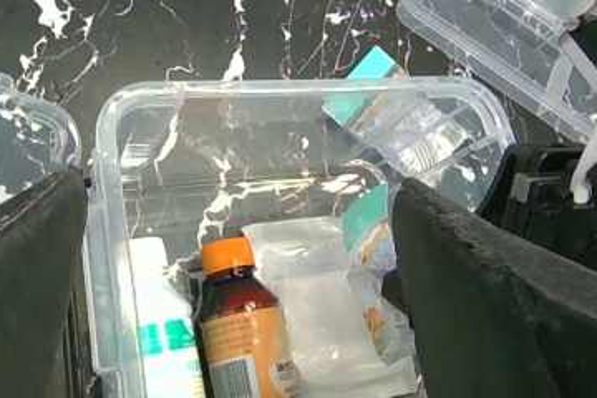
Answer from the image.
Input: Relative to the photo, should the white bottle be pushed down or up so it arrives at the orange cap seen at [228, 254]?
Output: Up.
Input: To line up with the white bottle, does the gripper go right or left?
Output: Left.
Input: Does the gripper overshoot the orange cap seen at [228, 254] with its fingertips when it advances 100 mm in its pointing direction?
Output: Yes.
